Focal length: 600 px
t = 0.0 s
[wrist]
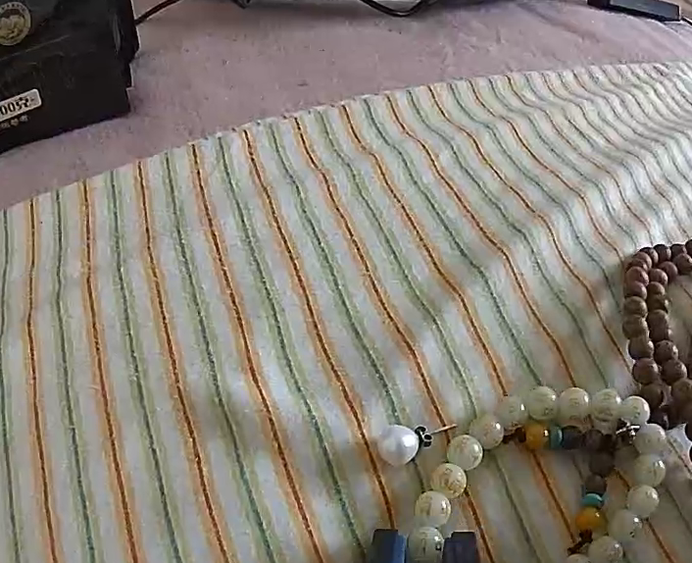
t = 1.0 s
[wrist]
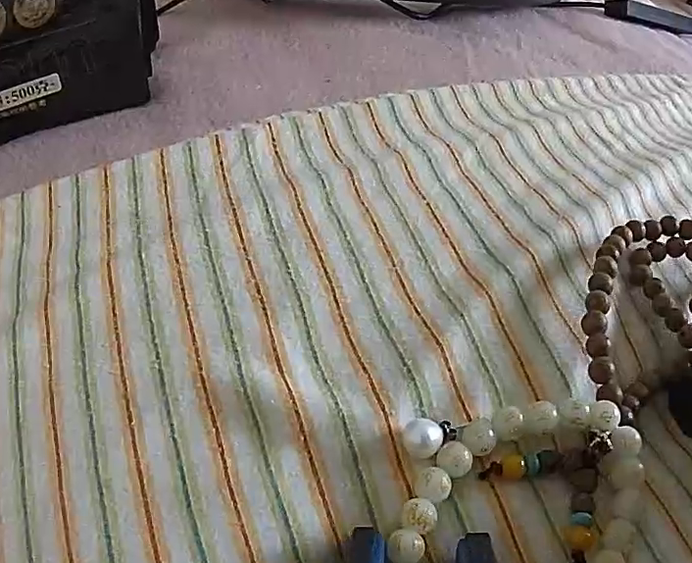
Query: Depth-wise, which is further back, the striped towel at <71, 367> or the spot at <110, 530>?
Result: the striped towel at <71, 367>
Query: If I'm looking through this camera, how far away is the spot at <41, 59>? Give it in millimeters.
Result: 195mm
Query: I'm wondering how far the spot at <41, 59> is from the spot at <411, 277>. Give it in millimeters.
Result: 160mm
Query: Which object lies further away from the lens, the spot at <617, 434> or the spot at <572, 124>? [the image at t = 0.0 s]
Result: the spot at <572, 124>
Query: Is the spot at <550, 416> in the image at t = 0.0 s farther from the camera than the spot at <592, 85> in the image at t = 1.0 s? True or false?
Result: false
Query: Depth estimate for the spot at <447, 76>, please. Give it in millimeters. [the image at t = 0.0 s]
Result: 245mm
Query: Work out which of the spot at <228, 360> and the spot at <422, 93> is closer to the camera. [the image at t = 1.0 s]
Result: the spot at <228, 360>
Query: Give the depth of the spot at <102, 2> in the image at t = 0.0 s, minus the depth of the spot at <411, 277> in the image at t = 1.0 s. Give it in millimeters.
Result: 33mm
